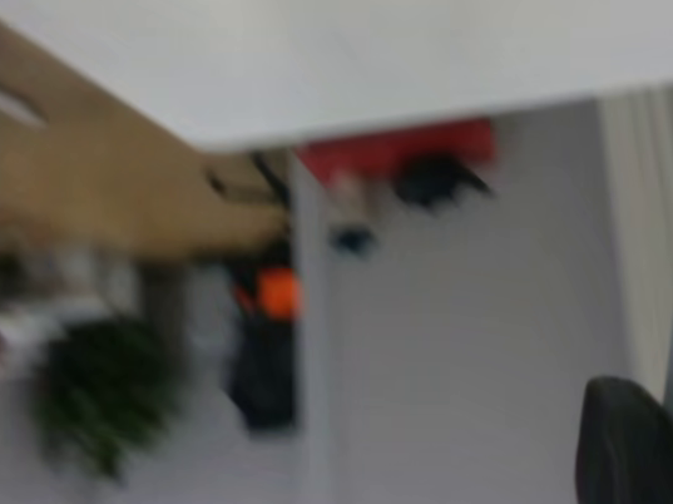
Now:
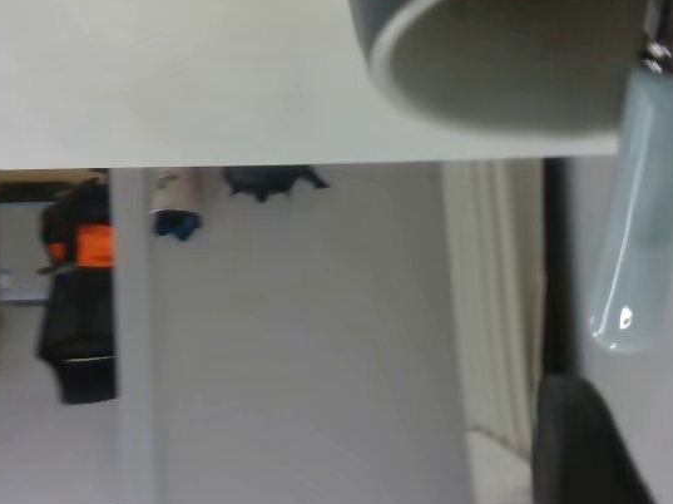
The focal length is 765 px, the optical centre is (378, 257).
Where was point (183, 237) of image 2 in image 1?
[360, 255]
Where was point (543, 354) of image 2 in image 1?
out of view
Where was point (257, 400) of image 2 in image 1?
[433, 406]
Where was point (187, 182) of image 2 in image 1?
[361, 199]
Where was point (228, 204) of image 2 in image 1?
[400, 221]
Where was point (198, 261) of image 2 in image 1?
[372, 275]
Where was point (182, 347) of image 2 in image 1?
[360, 357]
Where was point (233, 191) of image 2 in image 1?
[403, 204]
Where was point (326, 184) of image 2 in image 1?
[489, 194]
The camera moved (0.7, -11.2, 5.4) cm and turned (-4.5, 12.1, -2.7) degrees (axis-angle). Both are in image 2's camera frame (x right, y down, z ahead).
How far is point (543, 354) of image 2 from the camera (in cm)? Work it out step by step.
Same point in image 1: out of view, so can't triangulate
Depth by eye ≈ 128.8 cm
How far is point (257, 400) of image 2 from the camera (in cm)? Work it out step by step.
Same point in image 1: (433, 406)
Lens distortion: small
With the camera's turn undone = (433, 406) rotated by (4.5, -12.1, 2.7) degrees = (265, 344)
Parallax in y = 344 - 400 = -56 px
Pixels from centre = 344 - 257 = 87 px
Depth = (focal length · move down - pixels from centre · move ahead) / parallax = (765 · (-11.2) - 87 · 5.4) / (-56) = (-8568 - 469.8) / (-56) = -9037.8 / (-56) = 161.4 cm
